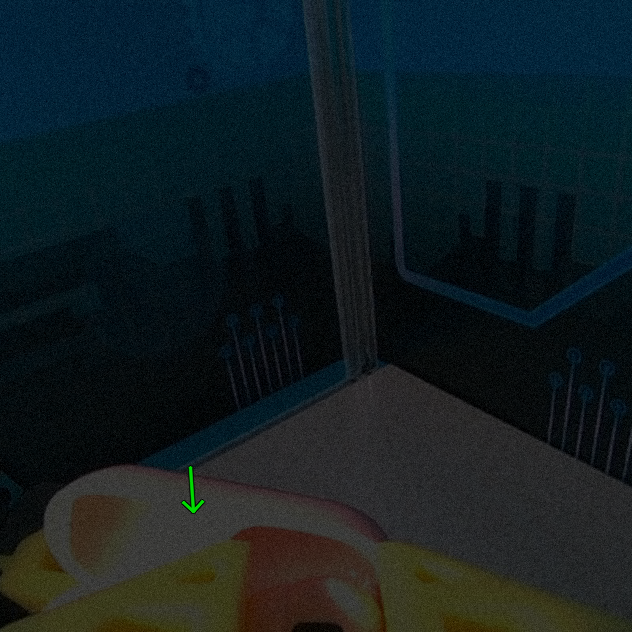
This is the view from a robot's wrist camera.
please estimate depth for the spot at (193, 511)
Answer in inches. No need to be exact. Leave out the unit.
4
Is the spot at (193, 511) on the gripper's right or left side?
left
